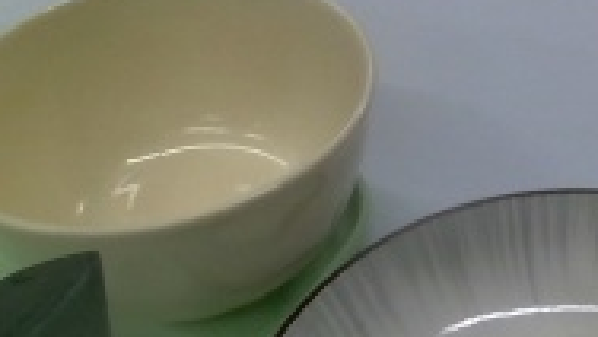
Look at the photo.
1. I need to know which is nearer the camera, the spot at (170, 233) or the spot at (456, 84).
The spot at (170, 233).
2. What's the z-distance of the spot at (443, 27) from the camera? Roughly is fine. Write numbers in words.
Three hundred twenty-five millimetres.
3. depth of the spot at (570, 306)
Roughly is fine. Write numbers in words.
One hundred ninety millimetres.
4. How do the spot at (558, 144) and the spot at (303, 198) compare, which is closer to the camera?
The spot at (303, 198).
